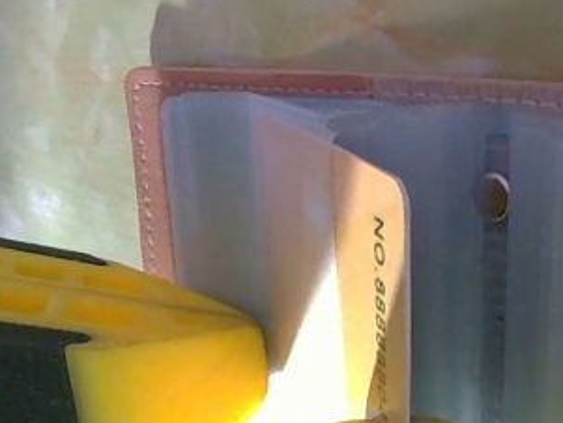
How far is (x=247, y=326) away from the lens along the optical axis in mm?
130

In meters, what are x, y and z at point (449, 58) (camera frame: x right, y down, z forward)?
(0.023, -0.021, 0.099)

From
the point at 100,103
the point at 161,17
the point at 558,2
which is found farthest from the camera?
the point at 100,103

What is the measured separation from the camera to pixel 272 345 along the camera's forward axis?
0.438 feet

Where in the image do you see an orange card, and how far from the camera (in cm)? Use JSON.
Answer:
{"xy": [376, 281], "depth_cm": 9.6}

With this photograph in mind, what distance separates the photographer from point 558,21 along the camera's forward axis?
8.6cm

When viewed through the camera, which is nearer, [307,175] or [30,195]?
[307,175]

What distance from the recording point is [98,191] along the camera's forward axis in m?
0.174

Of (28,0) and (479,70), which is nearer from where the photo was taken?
(479,70)

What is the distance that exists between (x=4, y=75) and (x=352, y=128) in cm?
11.6

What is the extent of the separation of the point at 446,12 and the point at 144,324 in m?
0.066

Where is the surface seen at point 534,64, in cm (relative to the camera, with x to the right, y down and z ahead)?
(3.3, -1.9, 9.0)

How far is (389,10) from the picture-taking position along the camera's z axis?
0.340 feet

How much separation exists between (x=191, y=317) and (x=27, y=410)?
0.102 ft

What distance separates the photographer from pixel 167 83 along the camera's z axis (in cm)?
14.4

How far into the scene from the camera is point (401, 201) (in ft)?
0.283

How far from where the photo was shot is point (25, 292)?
121 millimetres

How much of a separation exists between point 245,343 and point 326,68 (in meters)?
0.049
